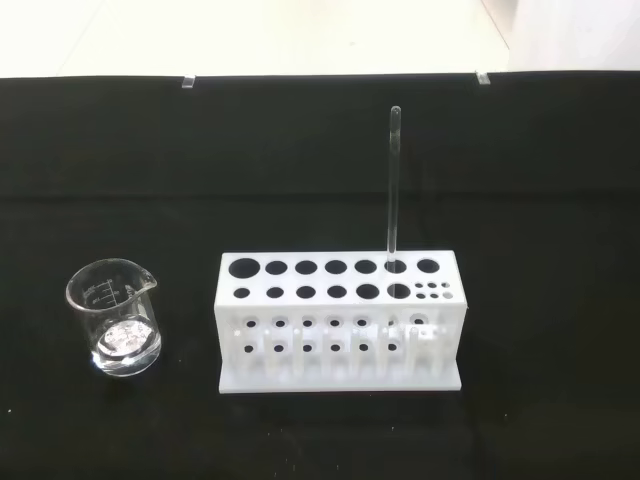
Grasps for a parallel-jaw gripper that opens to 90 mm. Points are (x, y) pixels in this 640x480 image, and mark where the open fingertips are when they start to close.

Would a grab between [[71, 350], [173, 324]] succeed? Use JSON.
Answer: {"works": false, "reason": "slips"}

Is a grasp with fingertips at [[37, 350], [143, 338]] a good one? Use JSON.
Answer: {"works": false, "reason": "slips"}

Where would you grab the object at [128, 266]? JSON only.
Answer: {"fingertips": [[67, 321], [164, 287]]}

